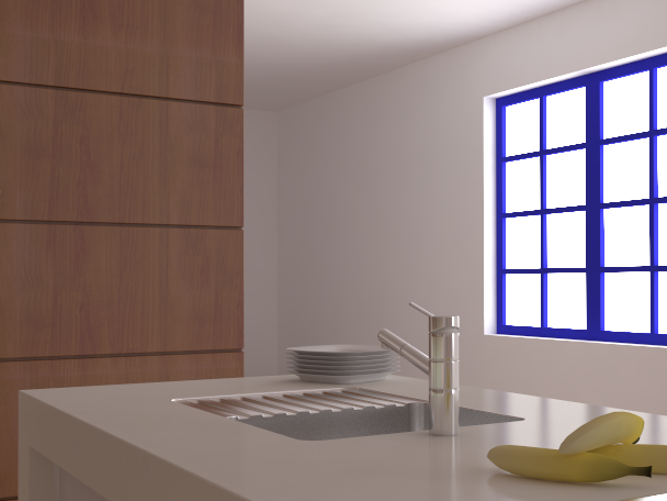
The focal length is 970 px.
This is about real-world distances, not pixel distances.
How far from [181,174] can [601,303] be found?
273 centimetres

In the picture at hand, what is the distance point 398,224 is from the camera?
6.69m

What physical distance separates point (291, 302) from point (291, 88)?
1821 millimetres

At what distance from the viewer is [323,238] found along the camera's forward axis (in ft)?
25.3

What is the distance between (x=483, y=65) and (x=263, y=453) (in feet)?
16.0

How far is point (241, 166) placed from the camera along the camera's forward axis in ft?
10.7

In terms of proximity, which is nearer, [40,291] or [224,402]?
[224,402]

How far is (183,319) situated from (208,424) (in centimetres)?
164

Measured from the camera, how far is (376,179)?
274 inches

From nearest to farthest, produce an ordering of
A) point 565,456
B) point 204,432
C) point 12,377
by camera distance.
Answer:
point 565,456 → point 204,432 → point 12,377

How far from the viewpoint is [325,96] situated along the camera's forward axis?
7.70 m

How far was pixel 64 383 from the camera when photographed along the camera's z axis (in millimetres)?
2965

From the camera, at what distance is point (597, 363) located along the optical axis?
4911mm

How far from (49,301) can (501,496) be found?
2.22 m

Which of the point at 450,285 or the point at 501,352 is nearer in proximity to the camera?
the point at 501,352

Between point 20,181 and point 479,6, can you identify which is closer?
point 20,181

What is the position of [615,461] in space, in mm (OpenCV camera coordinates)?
(304, 227, 1021)

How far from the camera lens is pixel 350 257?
7.30 metres

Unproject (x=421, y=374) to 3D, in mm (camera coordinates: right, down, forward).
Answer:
(584, 817, 6395)

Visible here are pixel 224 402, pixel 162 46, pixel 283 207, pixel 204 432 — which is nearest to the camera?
pixel 204 432

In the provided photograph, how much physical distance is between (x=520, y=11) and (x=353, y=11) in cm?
91

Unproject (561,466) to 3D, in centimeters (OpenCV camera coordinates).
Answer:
(25, 23, 103)

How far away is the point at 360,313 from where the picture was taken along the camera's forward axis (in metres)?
7.15
